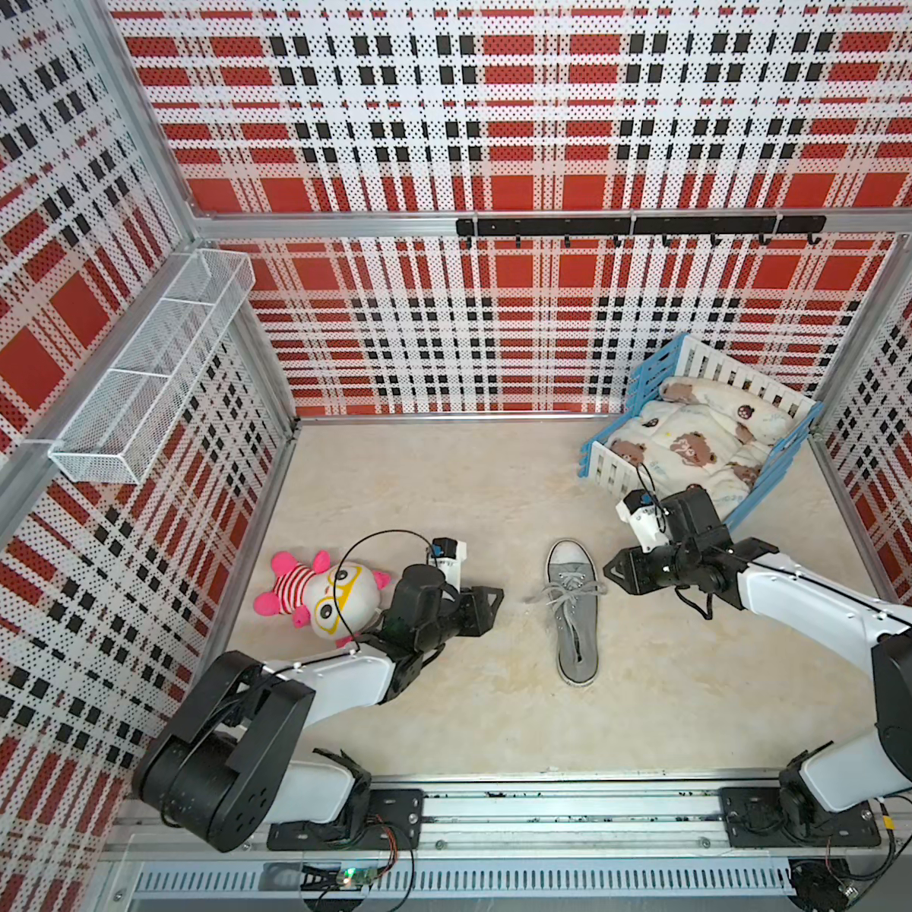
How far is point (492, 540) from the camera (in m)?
1.037
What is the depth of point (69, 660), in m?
0.684
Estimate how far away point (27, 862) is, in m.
0.625
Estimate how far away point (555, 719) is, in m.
0.836
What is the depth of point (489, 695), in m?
0.861
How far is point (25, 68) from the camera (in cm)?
63.2
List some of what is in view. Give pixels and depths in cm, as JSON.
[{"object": "white wire mesh basket", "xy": [115, 435], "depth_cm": 69.8}, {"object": "black hook rail", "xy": [517, 226], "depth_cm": 89.3}, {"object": "green circuit board", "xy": [312, 877], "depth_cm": 73.6}]
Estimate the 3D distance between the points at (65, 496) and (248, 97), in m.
0.595
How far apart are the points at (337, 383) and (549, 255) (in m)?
0.555
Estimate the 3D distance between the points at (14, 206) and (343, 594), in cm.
62.2
